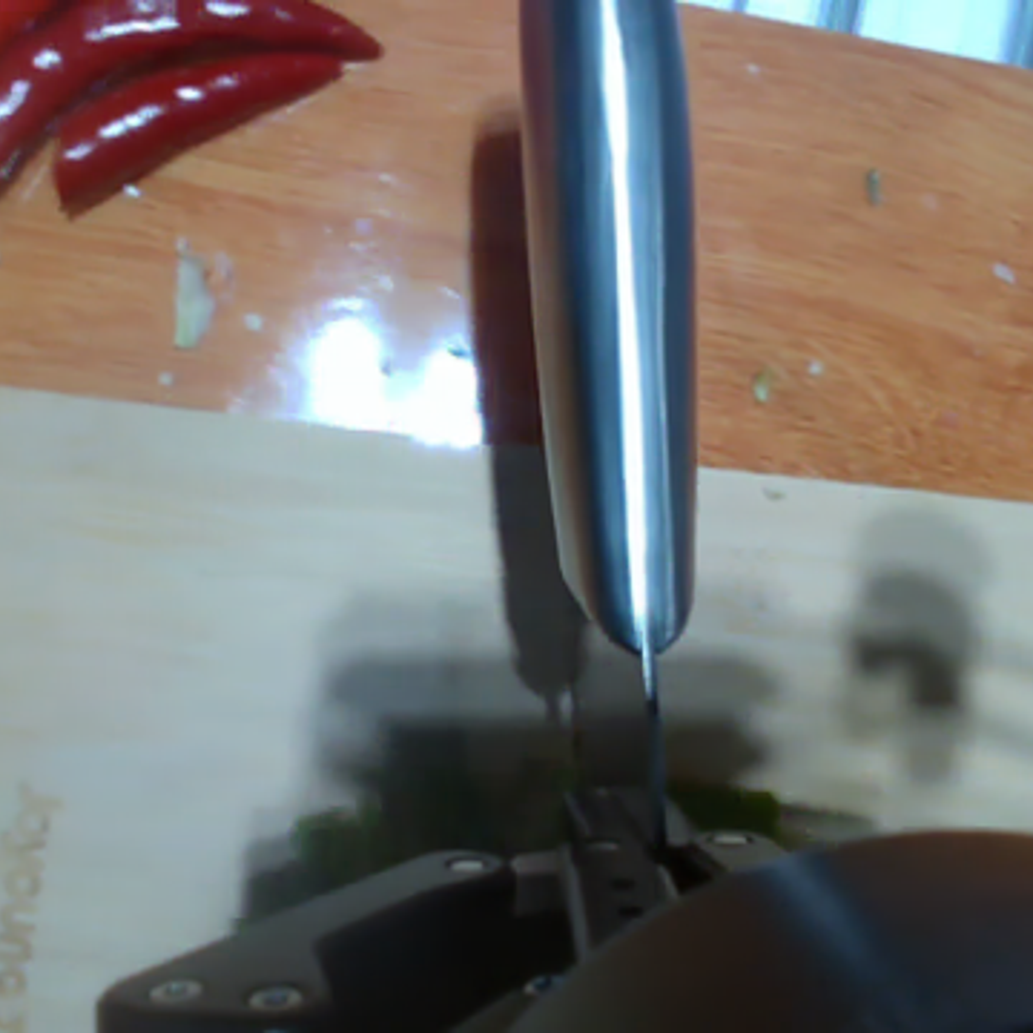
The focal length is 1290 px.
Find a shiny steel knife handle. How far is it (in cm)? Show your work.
Pixel: (612, 228)
Edge pixels: (537, 331), (691, 322)
Size in pixels = sqrt((691 - 537)**2 + (331 - 322)**2) = 154 px
Actual size ~ 2.1 cm
Depth = focal length * actual size / size in pixels = 1290 * 2.1 / 154 = 17.6 cm
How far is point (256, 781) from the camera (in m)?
0.28
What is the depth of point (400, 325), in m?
0.30
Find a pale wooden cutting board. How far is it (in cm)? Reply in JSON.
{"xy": [228, 615], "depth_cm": 28.1}
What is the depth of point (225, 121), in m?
0.30
